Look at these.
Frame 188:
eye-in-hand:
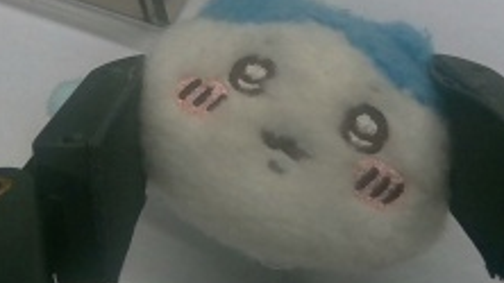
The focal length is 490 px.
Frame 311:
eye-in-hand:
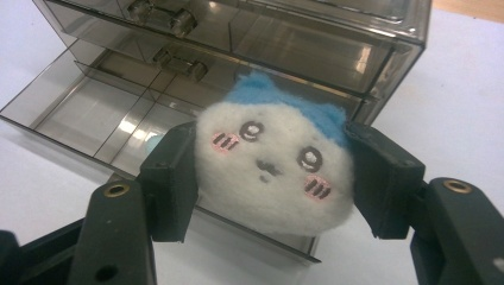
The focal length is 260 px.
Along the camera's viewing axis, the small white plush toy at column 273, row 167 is 0.071 m out.
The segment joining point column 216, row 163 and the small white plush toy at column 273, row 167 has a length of 0.016 m.
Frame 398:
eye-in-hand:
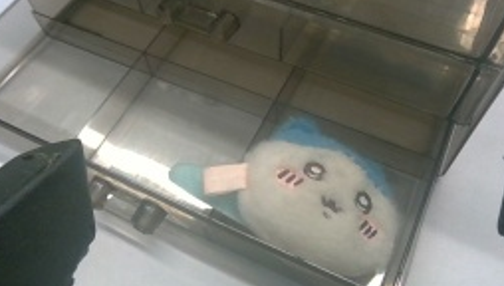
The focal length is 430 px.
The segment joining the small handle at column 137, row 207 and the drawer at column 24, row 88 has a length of 0.108 m.
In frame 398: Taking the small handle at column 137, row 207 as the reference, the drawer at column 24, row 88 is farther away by 0.058 m.
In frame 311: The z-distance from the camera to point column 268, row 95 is 0.080 m.
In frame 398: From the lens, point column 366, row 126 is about 0.204 m away.
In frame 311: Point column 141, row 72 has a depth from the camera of 0.223 m.
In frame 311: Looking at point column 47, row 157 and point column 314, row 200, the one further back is point column 47, row 157.
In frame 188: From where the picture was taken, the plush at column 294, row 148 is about 0.071 m away.
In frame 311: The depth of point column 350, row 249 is 0.154 m.
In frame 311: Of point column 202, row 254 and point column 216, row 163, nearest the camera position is point column 216, row 163.
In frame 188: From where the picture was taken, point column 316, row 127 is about 0.070 m away.
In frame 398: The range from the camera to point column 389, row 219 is 0.156 m.
